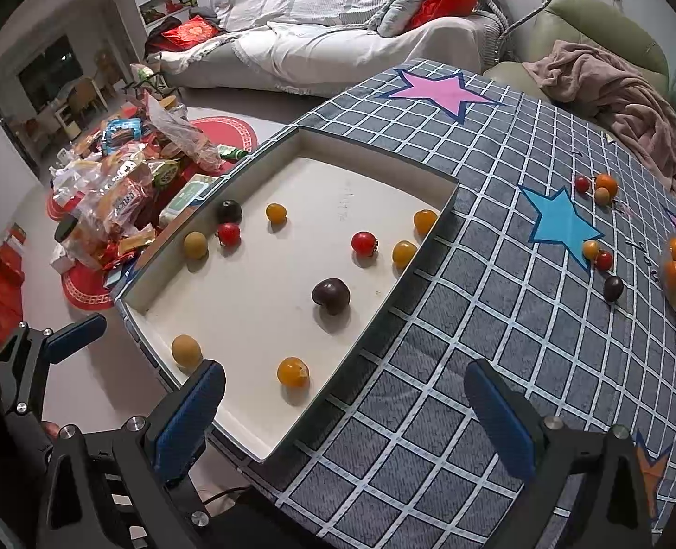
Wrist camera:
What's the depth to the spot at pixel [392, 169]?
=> 0.287 metres.
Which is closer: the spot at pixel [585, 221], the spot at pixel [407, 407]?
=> That's the spot at pixel [407, 407].
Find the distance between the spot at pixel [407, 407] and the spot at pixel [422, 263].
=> About 0.124 metres apart.
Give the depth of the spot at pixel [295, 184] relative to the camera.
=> 0.308 metres from the camera.
